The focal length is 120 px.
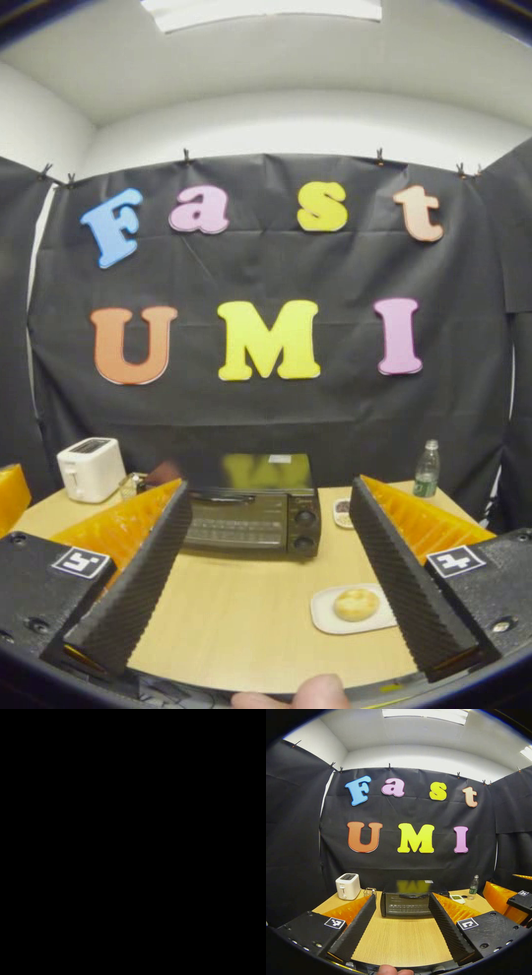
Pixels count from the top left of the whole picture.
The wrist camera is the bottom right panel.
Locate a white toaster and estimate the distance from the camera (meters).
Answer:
[348,886], 0.643 meters

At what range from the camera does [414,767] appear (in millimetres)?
1109

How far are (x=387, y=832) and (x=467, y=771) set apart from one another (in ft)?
4.601

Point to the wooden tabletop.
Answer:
(400, 940)

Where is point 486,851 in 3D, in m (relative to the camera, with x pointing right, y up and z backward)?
(0.905, -0.105, -0.975)

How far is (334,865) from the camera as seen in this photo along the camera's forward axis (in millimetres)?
961

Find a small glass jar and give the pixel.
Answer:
(370, 891)

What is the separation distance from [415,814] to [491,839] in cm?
87.1

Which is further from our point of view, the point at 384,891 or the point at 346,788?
the point at 346,788

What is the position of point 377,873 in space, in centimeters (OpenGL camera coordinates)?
(-18.7, -31.3, -98.1)

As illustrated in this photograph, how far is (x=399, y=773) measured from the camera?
3.603 feet

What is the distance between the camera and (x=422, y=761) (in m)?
1.116

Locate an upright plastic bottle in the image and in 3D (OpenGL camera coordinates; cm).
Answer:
(473, 887), at (49.9, -34.6, -62.7)

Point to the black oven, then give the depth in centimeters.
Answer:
(406, 898), 49.1 centimeters

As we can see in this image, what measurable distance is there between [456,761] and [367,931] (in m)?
2.060

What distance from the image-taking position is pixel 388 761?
1114 mm

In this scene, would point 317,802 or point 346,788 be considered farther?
point 346,788

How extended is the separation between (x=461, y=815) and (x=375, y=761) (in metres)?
1.250

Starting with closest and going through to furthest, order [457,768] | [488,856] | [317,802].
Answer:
[317,802] < [488,856] < [457,768]

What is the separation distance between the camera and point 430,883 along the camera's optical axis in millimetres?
632

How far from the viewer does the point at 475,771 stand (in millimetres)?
1100

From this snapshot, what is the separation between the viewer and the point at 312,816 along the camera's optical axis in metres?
0.788
